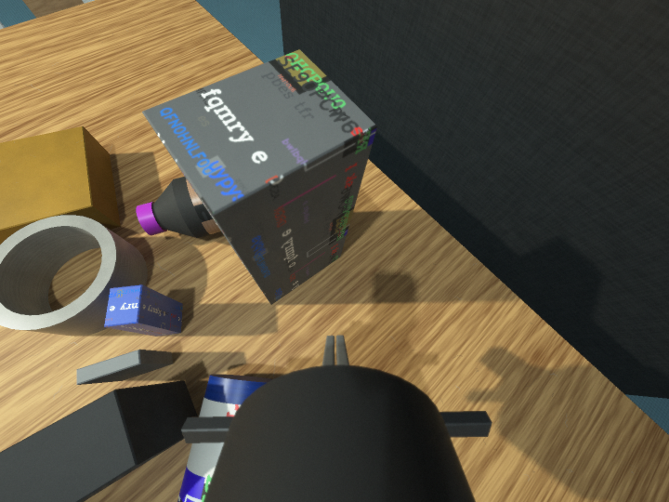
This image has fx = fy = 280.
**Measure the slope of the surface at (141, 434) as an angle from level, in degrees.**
90

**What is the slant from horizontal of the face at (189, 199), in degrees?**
21

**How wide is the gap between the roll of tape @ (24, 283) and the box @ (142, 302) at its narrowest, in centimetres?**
2.1

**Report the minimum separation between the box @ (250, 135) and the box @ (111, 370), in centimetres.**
9.4

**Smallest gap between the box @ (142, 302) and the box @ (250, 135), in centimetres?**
6.7

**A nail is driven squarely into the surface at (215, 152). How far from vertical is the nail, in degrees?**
0

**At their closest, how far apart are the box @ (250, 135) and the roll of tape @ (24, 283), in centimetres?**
8.8

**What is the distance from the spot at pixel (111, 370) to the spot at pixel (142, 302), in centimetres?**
5.1

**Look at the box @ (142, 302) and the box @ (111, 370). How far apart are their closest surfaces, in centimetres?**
1.6

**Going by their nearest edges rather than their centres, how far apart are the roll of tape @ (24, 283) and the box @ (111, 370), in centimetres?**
4.1

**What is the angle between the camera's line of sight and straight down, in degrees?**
23

